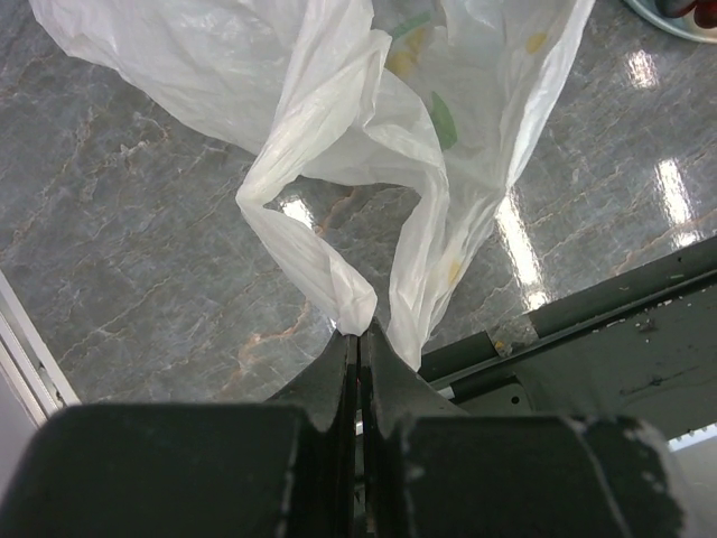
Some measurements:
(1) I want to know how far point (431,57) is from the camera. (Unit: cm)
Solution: 27.0
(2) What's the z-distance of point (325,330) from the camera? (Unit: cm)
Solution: 33.7
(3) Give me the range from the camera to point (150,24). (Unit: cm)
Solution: 22.3
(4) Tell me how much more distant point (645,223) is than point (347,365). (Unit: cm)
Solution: 22.8
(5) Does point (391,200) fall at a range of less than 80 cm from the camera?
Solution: Yes.
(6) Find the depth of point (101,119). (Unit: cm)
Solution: 30.5
